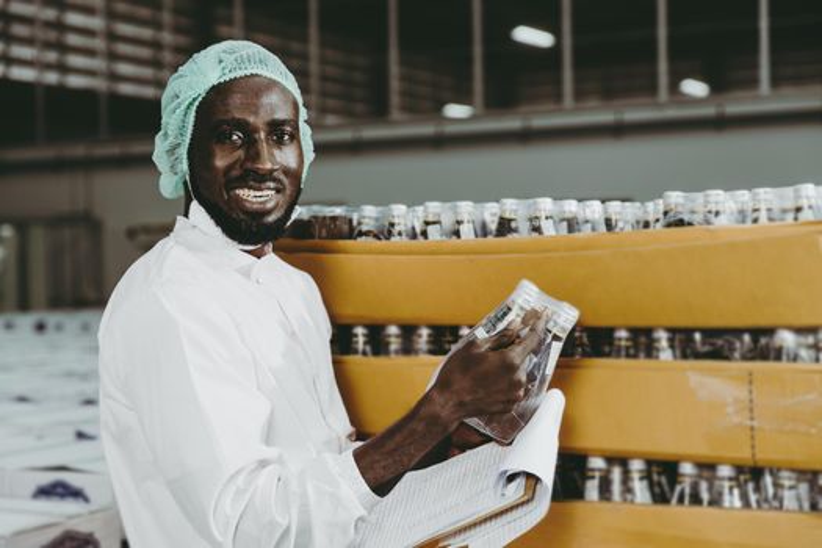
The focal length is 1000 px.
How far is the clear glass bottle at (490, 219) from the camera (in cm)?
220.7
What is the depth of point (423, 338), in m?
2.184
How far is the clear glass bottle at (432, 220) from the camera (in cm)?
223.0
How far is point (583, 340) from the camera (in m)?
2.066
